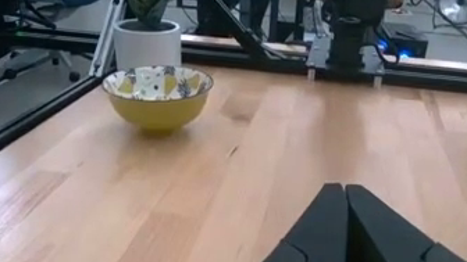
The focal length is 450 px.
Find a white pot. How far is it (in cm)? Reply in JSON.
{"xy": [146, 47], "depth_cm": 64.7}
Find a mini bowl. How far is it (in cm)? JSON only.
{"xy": [141, 83], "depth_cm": 56.0}
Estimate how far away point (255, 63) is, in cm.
76.7
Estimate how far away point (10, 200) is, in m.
0.408
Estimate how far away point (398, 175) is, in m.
0.504
